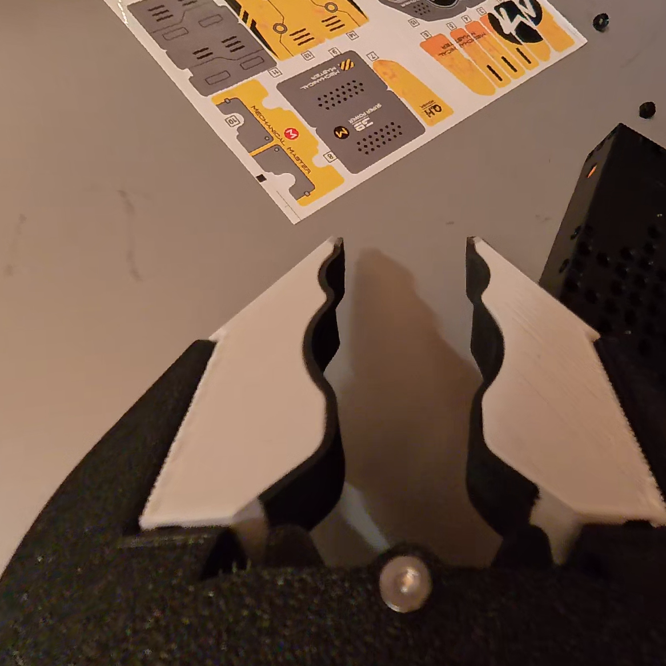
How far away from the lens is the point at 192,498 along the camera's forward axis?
0.234 feet

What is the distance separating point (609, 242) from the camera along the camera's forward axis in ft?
0.508

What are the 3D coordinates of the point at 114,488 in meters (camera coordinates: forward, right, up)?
(0.074, -0.030, -0.021)

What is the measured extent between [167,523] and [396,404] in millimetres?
100

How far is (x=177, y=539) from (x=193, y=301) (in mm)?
105

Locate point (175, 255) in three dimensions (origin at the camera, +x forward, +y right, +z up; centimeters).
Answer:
(16.5, -5.1, 2.7)

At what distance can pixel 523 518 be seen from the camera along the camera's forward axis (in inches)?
2.68

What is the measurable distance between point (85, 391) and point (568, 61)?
25.4 cm

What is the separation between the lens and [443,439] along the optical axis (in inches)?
6.17

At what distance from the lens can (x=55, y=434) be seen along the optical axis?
14.9cm

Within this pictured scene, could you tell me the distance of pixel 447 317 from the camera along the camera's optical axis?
168 millimetres

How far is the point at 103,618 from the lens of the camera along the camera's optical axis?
61mm

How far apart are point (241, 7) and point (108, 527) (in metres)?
0.209

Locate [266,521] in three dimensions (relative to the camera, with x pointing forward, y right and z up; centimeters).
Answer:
(6.9, -0.8, -2.6)

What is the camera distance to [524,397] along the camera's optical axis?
0.078 meters

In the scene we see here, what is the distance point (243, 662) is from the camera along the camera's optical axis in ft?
0.168

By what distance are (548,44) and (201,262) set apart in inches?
8.03
